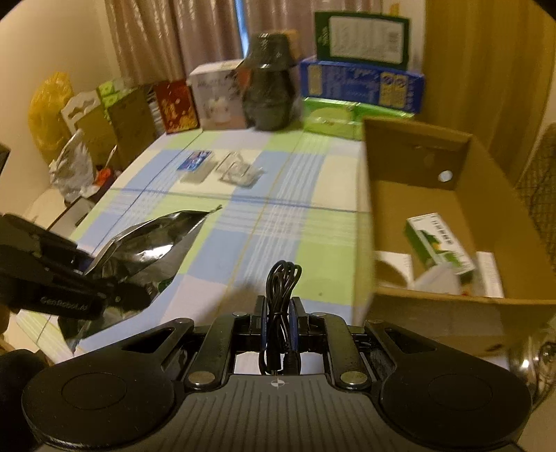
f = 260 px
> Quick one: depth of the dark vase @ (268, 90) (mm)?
About 543 mm.
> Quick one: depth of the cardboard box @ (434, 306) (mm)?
About 164 mm.
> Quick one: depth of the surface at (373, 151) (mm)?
About 419 mm.
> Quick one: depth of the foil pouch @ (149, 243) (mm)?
About 185 mm.
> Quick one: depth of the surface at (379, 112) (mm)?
About 493 mm.
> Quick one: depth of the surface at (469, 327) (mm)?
About 176 mm.
